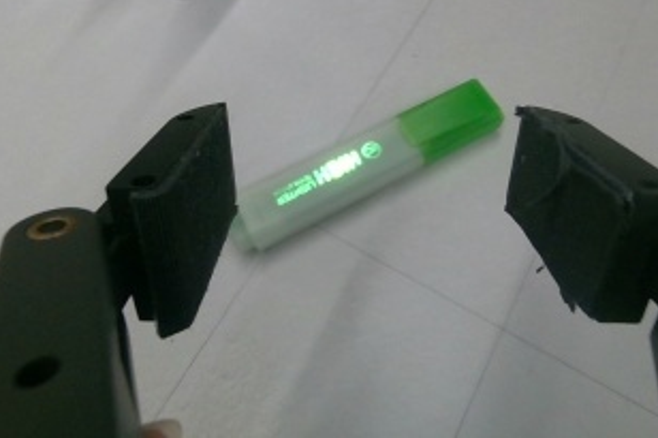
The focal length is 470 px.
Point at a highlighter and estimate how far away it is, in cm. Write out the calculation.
Pixel: (370, 161)
Edge pixels: (351, 140), (376, 190)
Apparent span = sqrt((376 - 351)^2 + (190 - 140)^2) = 56 px
Actual span ≈ 2.3 cm
Distance from the camera = focal length * actual span / apparent span = 470 * 2.3 / 56 = 19.3 cm
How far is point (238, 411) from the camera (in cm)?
16.4
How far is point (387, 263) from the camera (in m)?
0.182
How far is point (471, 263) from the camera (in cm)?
18.0
